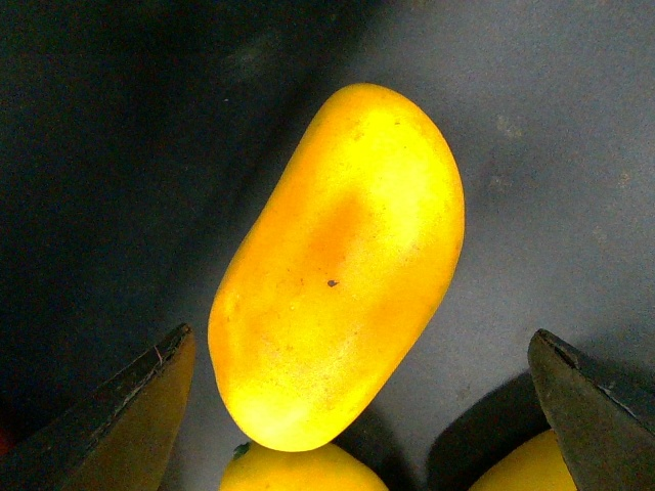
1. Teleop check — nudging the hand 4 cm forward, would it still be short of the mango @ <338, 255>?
no
